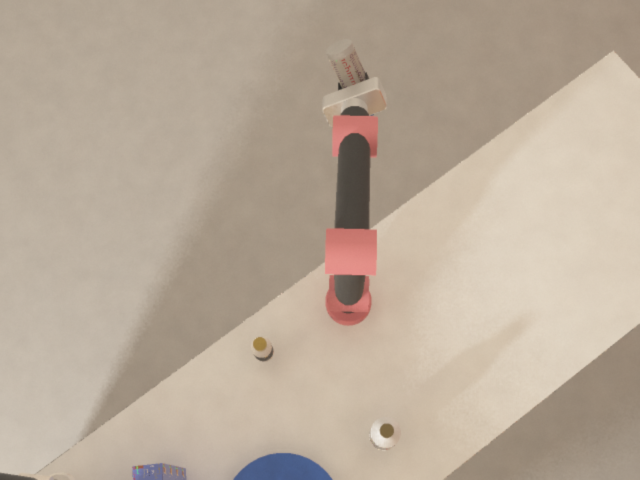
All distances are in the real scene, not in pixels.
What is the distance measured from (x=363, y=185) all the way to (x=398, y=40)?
1520 mm

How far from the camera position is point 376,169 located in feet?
9.727

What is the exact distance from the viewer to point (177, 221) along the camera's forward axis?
9.614 ft

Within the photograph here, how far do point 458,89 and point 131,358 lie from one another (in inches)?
53.40

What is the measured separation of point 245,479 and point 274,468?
67 mm

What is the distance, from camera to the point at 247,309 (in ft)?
9.344

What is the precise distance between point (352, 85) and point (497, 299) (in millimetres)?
607

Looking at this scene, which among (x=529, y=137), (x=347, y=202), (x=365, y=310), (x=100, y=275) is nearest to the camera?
(x=347, y=202)

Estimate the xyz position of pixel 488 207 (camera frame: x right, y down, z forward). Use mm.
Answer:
(401, -77, 2199)

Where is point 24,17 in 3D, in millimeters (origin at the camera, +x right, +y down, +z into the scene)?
(-1004, -756, 3140)

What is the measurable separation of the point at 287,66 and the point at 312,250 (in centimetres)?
64.0

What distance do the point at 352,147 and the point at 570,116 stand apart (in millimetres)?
755

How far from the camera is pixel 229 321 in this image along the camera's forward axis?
2.839 meters

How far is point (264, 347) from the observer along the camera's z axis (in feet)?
6.561

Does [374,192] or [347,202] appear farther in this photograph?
[374,192]

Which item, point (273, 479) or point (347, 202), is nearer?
point (347, 202)

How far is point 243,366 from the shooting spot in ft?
6.913

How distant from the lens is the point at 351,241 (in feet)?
5.148

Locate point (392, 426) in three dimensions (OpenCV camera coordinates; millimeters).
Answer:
(150, 387, 1915)

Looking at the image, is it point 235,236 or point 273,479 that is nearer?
point 273,479

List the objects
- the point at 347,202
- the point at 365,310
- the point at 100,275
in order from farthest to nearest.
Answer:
the point at 100,275 → the point at 365,310 → the point at 347,202

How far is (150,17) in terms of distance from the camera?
123.25 inches

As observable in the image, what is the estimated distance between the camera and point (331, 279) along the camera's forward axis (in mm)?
2016
